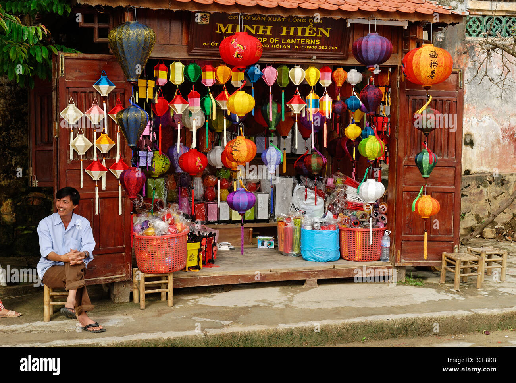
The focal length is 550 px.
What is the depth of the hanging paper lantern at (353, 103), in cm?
800.8
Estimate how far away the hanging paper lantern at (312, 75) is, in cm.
743.0
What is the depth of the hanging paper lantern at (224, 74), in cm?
719.1
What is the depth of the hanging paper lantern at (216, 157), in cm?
880.5
